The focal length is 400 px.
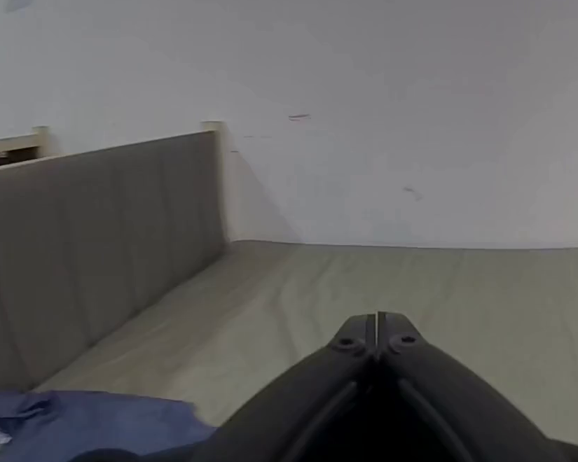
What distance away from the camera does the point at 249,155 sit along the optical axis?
4.095 feet

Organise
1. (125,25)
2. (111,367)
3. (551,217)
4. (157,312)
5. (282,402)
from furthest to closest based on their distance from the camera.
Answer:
(125,25)
(551,217)
(157,312)
(111,367)
(282,402)

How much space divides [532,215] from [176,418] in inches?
41.27

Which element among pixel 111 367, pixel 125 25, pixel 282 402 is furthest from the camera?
pixel 125 25

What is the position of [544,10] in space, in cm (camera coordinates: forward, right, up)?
(82.7, 70.1, 60.3)

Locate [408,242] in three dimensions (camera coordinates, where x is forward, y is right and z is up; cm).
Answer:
(117.2, 35.6, -4.1)

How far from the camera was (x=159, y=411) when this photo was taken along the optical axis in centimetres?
55.8

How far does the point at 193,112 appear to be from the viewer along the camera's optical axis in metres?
1.268

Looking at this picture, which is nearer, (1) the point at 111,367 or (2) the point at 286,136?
(1) the point at 111,367

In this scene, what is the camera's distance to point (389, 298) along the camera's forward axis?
87.0 centimetres

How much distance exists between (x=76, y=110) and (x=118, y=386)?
48.36 inches

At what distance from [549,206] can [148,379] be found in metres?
1.105

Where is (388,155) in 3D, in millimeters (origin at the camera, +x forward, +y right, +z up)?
(1109, 285, 215)

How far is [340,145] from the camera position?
3.756 ft

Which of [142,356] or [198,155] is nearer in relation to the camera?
[142,356]

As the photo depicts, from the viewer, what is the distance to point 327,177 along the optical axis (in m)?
1.189

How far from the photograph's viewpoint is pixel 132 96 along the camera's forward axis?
1.329m

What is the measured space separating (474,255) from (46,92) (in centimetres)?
175.7

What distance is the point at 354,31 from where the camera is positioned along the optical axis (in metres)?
1.025

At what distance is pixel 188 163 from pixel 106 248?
1.199ft

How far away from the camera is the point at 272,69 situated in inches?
44.80

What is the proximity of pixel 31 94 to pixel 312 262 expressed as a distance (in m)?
1.459
